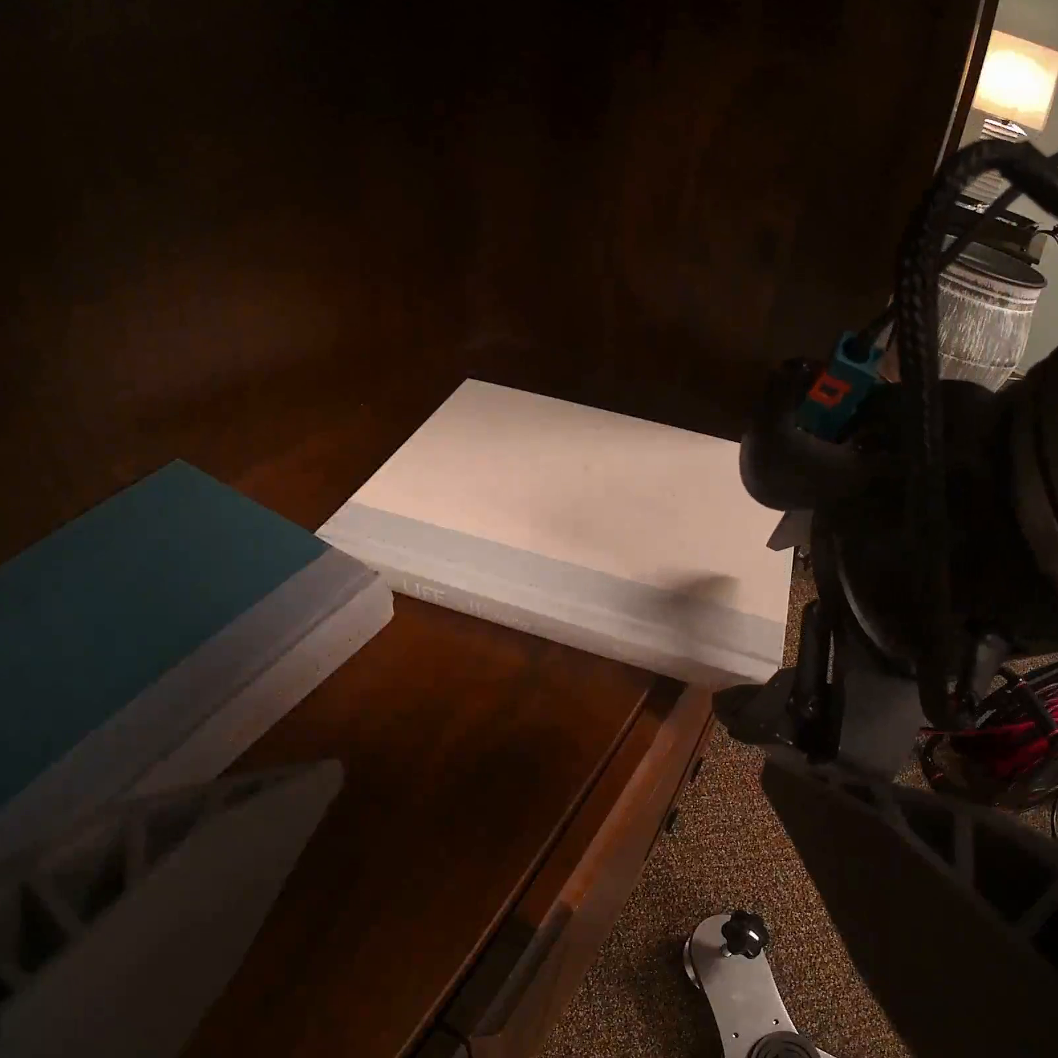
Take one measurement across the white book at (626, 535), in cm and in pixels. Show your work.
True span ≈ 23.6 cm
Opposite edges: (385, 463), (788, 585)
Apparent span = sqrt((788 - 385)^2 + (585 - 463)^2) = 421 px
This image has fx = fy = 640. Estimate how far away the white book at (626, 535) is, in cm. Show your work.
Distance = focal length * true span / apparent span = 640 * 23.6 / 421 = 35.9 cm
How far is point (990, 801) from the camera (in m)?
1.049
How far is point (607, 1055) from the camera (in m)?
0.814
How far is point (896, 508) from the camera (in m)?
0.163
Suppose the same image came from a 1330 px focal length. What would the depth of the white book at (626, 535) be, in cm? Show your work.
Distance = focal length * true span / apparent span = 1330 * 23.6 / 421 = 74.6 cm
